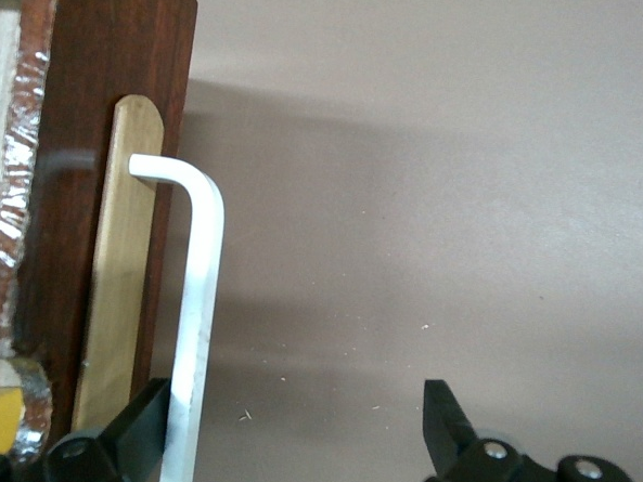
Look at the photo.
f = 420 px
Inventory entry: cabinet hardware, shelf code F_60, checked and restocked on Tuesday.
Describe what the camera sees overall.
A dark brown wooden object stands at the left, with a pale wood strip and a white or silvery bent handle on it. Most of the view is a plain grey surface with shadows and scattered bits of debris. Black gripper fingers reach in from the bottom edge.

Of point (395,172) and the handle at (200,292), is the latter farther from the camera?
No

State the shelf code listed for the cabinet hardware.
F_60

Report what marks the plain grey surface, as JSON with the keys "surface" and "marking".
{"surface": "grey", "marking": "scattered small pale specks"}

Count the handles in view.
There is one handle.

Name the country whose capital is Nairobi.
Kenya

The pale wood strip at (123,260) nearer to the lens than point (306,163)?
Yes

